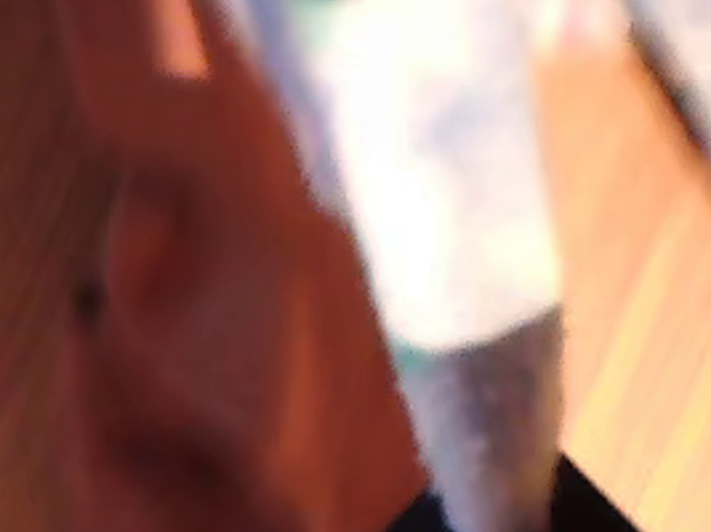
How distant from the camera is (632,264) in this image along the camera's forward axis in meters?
0.31

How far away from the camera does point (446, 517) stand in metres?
0.11

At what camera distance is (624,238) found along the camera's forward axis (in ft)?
1.00

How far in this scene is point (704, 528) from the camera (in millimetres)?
308

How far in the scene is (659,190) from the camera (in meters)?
0.30

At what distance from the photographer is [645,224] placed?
0.30m
